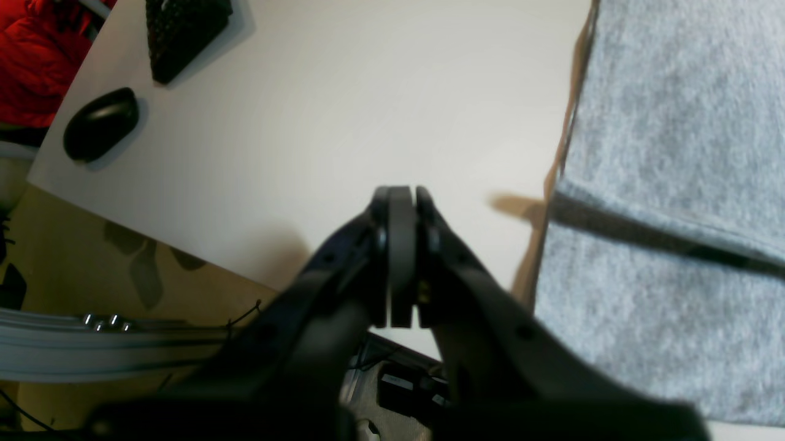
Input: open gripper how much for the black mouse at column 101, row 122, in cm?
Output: Close to 6.5 cm.
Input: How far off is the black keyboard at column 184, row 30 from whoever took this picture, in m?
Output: 0.376 m.
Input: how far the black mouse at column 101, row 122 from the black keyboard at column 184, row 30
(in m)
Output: Best guess: 0.159 m.
